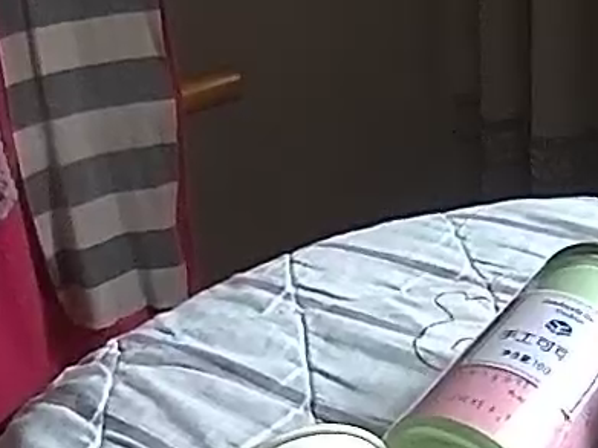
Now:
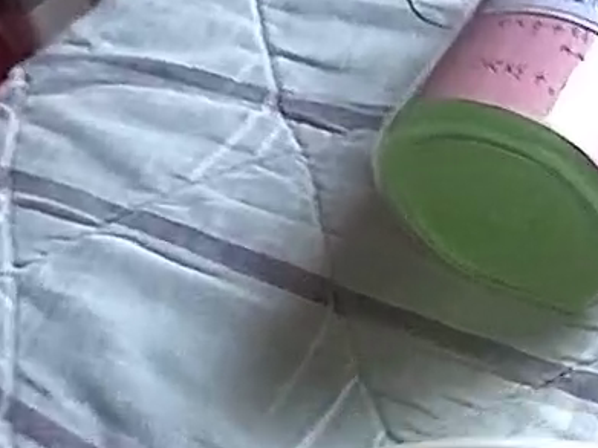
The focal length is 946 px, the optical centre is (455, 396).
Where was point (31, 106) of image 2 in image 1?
[124, 371]
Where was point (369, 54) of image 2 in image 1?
[381, 381]
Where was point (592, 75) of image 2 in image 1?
[527, 413]
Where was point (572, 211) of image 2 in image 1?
out of view
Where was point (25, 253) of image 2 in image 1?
out of view
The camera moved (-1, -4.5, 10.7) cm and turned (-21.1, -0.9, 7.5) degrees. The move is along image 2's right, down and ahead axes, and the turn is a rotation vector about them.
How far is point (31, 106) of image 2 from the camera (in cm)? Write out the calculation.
In image 1: (124, 371)
Lens distortion: too large to triangulate
Depth by eye ~ 31.9 cm
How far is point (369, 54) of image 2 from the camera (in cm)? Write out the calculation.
In image 1: (381, 381)
Lens distortion: too large to triangulate
Depth by eye ~ 29.8 cm
